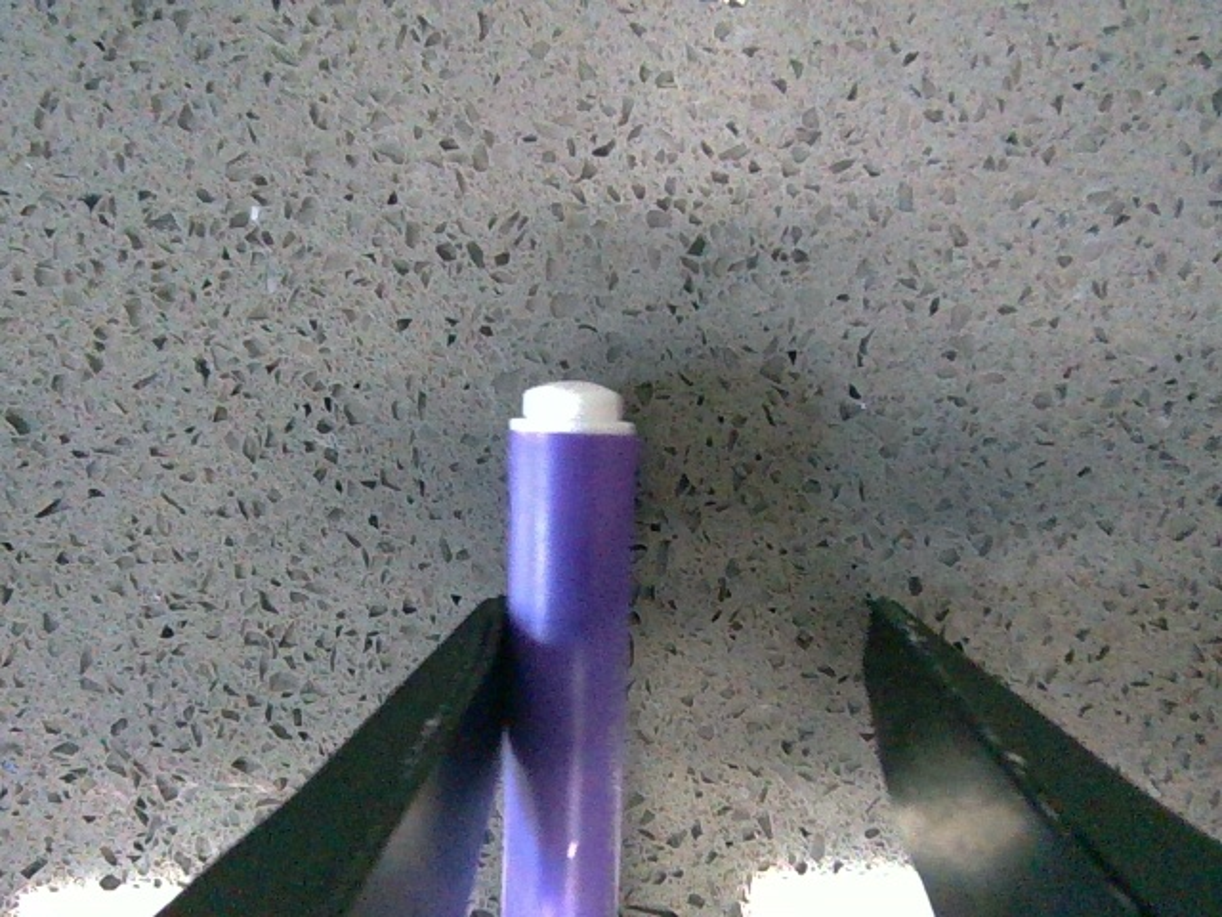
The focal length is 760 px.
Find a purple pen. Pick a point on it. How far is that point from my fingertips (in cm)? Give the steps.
Where the fingertips would meet: pixel (677, 630), depth ~ 10.2 cm
Purple pen: pixel (575, 447), depth ~ 8.8 cm
Forward = object depth - fingertip depth = 8.8 - 10.2 = -1.4 cm
Right of the fingertips ~ -1.3 cm
Down from the fingertips ~ -2.4 cm
Distance = sqrt(forward**2 + right**2 + down**2) = sqrt((-1.4)**2 + (-1.3)**2 + (-2.4)**2) = 3.1 cm
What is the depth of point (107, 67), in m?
0.100
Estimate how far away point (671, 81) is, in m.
0.098
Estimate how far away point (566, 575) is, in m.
0.089
